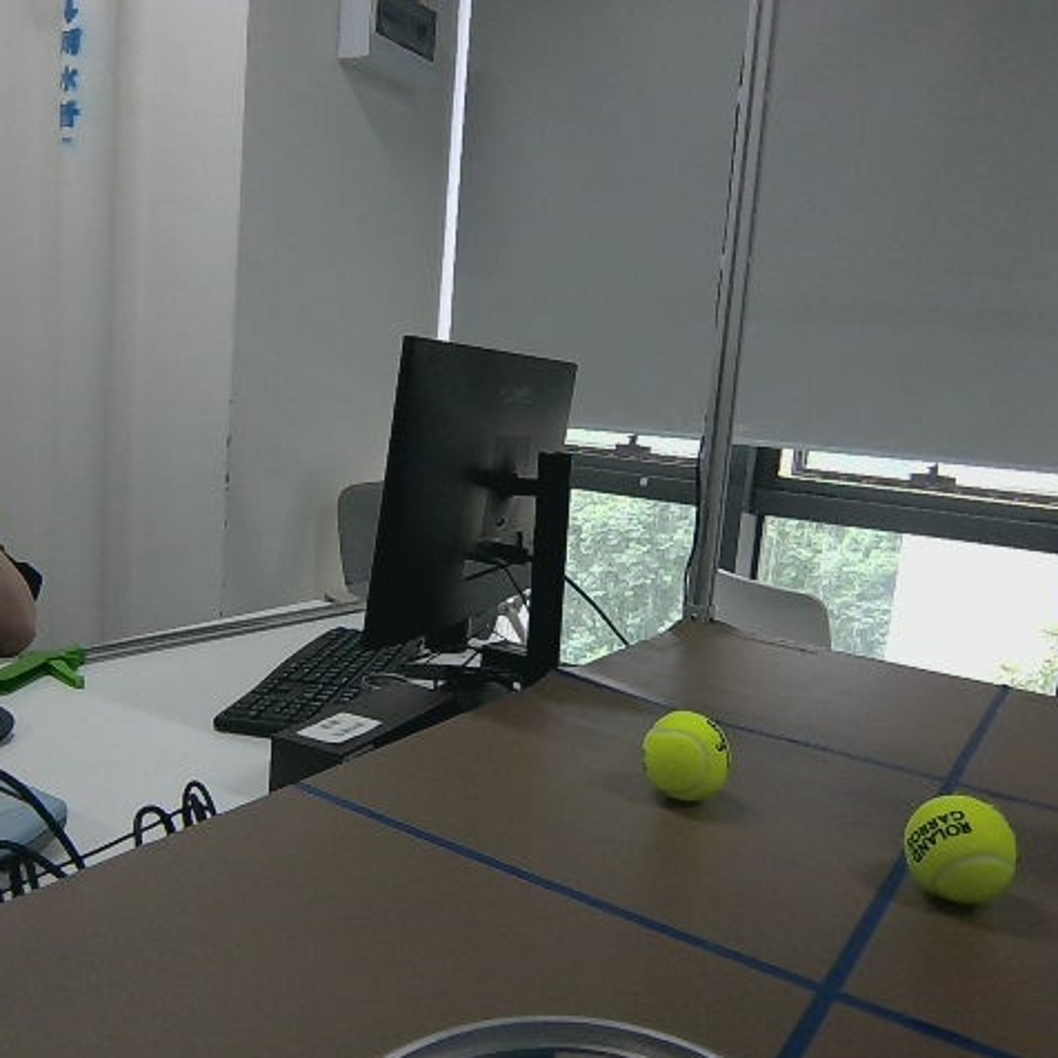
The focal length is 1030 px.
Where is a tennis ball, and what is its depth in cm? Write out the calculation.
Position in the image: (959, 843)
Endpoints: (961, 794), (961, 901)
Size in pixels = 901 − 794 = 107 px
Actual size ≈ 6.7 cm
Depth = focal length × actual size / size in pixels = 1030 × 6.7 / 107 = 64.5 cm
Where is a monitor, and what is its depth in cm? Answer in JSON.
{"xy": [470, 534], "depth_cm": 119.6}
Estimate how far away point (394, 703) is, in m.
1.10
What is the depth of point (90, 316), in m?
2.46
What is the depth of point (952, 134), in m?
2.33
